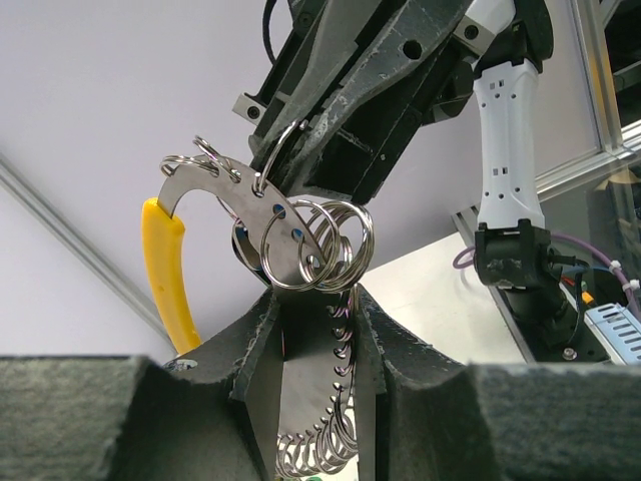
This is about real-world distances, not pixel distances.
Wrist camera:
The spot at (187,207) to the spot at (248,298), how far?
254 mm
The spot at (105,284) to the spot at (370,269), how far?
593 mm
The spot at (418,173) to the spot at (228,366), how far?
723 mm
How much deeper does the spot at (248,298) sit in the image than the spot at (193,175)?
791 mm
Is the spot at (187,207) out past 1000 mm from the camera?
no
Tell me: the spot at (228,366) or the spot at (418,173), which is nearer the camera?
the spot at (228,366)
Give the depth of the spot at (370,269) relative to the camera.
848 mm
